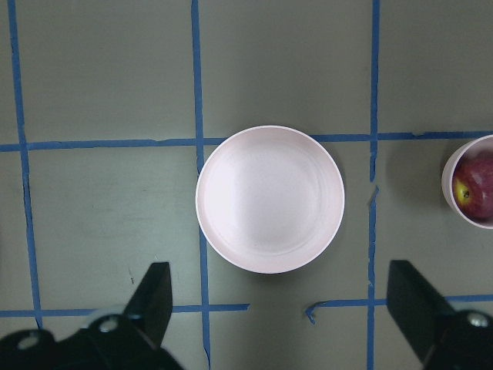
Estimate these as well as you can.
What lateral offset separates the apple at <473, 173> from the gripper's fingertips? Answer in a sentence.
With respect to the gripper tips, the lateral displacement of the apple at <473, 173> is 25.5 centimeters right.
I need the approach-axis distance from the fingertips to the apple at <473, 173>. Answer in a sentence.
In the pointing direction, the distance still to close between the jaws and the apple at <473, 173> is 29.7 centimeters.
